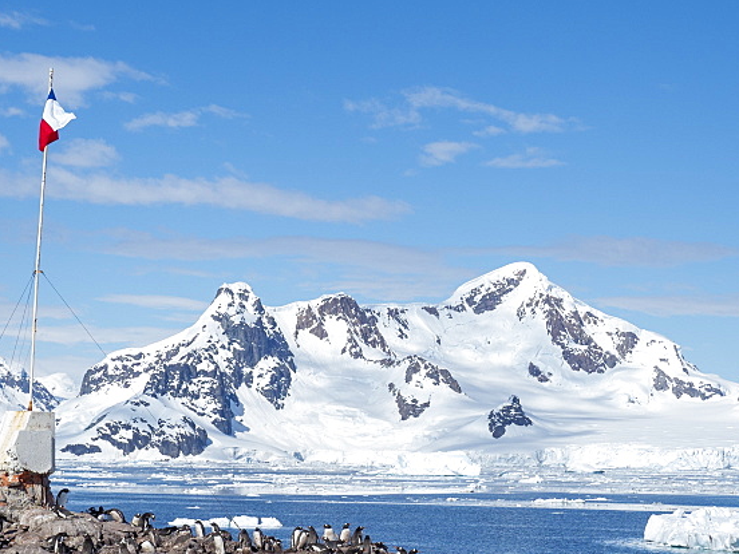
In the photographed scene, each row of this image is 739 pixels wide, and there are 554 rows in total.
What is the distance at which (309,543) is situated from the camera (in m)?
29.7

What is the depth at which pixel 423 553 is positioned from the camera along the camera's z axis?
59.5 meters

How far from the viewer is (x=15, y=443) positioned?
29.2 m

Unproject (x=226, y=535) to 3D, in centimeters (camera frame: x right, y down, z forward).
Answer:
(-352, 639, 2946)

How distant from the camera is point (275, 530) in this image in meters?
67.7

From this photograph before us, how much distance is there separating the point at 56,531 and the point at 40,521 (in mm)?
895

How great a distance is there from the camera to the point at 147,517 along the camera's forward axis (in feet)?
101

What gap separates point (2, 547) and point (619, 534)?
2181 inches

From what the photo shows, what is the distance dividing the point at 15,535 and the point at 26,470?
2217mm

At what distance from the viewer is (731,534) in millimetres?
62277

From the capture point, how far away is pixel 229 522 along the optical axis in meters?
70.8

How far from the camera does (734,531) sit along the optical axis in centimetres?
6229

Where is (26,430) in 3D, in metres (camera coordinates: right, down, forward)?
(-8.42, 3.76, 29.39)

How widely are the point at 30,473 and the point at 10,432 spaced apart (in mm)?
1109

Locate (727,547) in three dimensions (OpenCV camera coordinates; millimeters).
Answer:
(18735, 14191, 62721)

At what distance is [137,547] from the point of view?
27373 mm
